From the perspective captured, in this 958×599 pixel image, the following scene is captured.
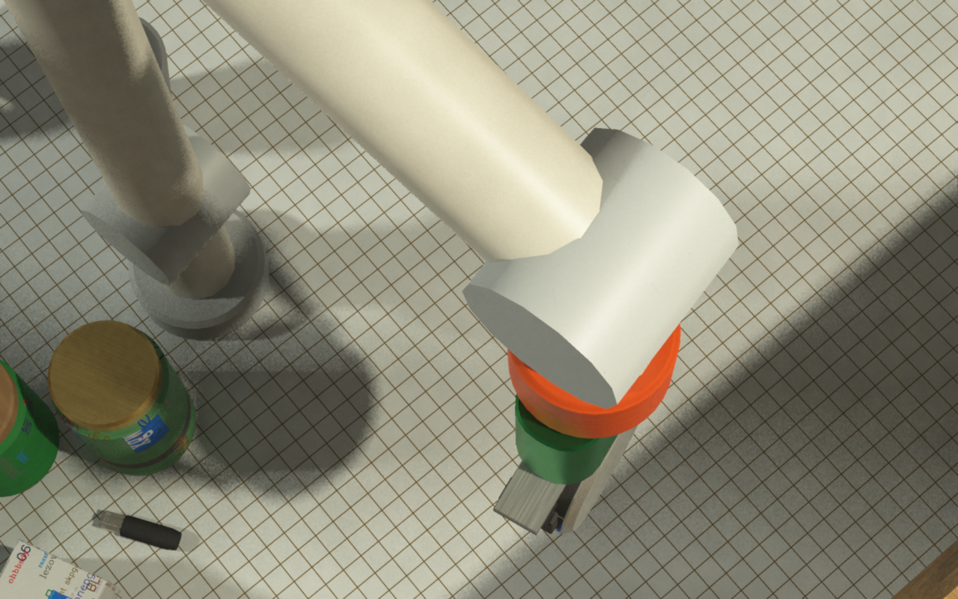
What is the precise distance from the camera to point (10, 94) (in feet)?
4.256

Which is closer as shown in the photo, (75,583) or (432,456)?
(75,583)

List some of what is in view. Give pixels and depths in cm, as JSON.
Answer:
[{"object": "jar", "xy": [121, 397], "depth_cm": 109.1}]

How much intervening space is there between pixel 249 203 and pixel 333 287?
0.087 metres

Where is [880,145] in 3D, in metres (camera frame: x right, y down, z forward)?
(0.285, -0.109, 1.284)

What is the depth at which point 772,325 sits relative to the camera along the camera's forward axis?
1245 millimetres

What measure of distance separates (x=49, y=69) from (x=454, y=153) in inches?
12.76

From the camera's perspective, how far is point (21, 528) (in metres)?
1.205

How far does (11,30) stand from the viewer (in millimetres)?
1312

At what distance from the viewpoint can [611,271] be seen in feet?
2.076

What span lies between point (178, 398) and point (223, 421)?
81mm

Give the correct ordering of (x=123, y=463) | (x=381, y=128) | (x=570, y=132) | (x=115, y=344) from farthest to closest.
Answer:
(x=570, y=132), (x=123, y=463), (x=115, y=344), (x=381, y=128)

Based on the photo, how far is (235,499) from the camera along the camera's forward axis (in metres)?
1.210

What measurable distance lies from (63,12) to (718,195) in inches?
23.16

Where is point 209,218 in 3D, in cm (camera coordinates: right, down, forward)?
(-16.3, -4.9, 109.5)

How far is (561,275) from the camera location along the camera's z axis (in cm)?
63.2

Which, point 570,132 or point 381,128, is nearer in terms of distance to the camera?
point 381,128

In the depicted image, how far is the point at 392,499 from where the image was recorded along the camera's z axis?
1210mm
